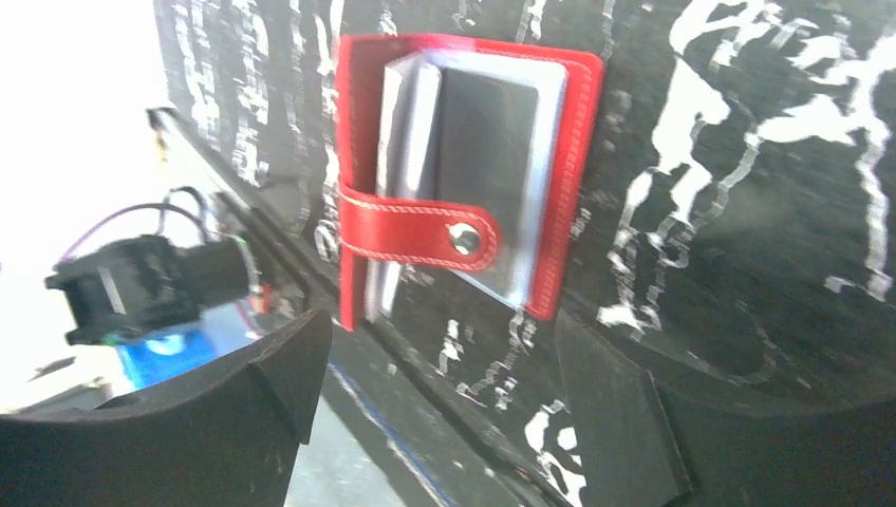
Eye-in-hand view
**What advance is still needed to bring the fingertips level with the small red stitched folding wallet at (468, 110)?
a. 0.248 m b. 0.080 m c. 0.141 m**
b. 0.080 m

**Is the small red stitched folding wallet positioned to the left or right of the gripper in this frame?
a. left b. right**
b. right

